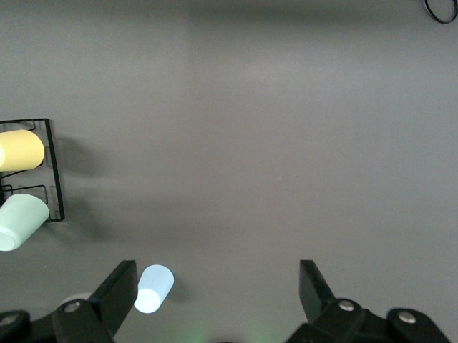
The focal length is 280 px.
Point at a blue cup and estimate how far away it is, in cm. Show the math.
Location: (154, 288)
Endpoints: (141, 311), (164, 265)
Size in pixels = sqrt((164 - 141)^2 + (311 - 265)^2) = 51 px
True size ≈ 10.7 cm
Distance from the camera = focal length * true size / size in pixels = 280 * 10.7 / 51 = 58.7 cm
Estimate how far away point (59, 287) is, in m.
0.656
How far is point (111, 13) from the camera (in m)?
0.535
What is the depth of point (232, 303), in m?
0.661
